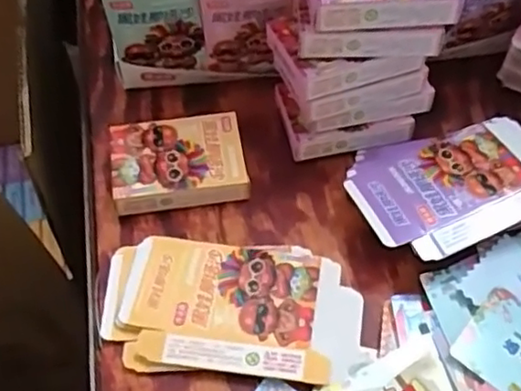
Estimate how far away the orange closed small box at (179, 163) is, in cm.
46.1
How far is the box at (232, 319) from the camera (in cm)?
40.6
